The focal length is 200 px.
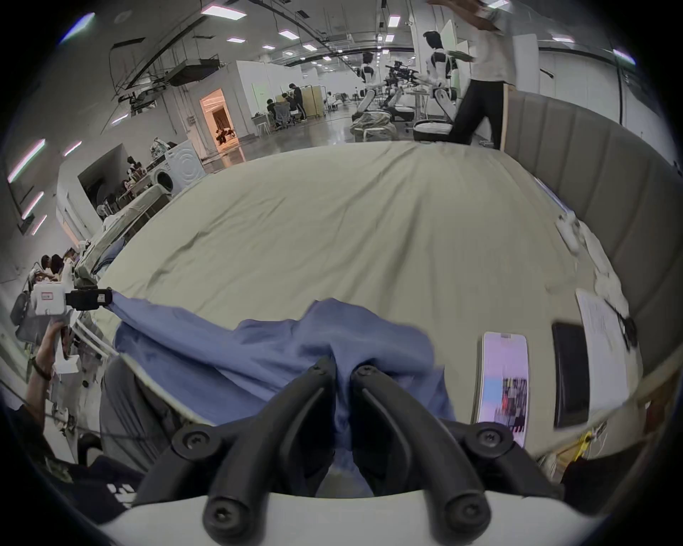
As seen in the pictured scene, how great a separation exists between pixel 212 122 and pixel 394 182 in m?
8.824

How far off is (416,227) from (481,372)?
275 millimetres

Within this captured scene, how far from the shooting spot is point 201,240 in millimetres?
472

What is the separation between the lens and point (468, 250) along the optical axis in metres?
0.307

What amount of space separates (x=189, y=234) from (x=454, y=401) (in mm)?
745

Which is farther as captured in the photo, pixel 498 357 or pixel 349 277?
pixel 349 277

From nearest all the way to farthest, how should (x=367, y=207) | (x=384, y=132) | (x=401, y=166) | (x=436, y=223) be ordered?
(x=436, y=223)
(x=367, y=207)
(x=401, y=166)
(x=384, y=132)

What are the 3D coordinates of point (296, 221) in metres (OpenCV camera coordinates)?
(-0.100, -0.117, 0.438)

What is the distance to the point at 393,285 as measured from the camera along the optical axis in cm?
28.5

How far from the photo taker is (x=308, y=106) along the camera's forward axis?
5857mm

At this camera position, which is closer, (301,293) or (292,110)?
(301,293)

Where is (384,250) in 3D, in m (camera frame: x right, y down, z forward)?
(0.073, -0.040, 0.335)

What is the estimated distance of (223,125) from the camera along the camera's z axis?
18.022 feet

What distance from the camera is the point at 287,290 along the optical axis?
1.011 feet

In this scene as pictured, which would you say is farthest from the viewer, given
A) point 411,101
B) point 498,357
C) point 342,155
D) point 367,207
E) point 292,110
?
point 292,110

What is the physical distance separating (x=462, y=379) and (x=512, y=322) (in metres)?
0.114

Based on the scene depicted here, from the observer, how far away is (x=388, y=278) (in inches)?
11.64

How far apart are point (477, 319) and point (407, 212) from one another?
0.263m

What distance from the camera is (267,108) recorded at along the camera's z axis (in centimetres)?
520.9

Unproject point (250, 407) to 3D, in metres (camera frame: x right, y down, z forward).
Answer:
(-0.091, 0.134, 0.161)

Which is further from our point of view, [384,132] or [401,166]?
[384,132]

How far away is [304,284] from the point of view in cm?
31.2

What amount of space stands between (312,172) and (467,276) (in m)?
0.598
